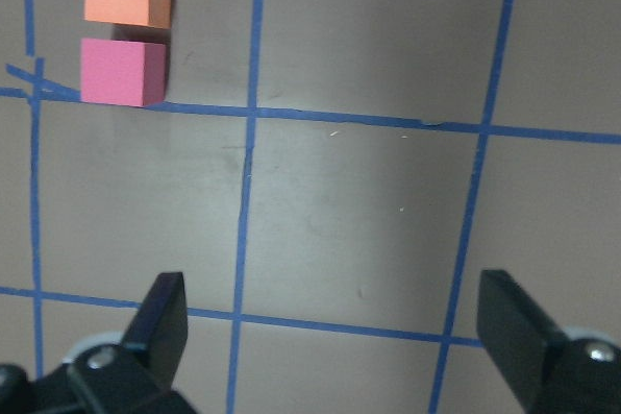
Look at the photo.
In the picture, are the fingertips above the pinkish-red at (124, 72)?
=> No.
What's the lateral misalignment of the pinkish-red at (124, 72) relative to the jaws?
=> Left by 17.7 cm.
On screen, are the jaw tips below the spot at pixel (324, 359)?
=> No.
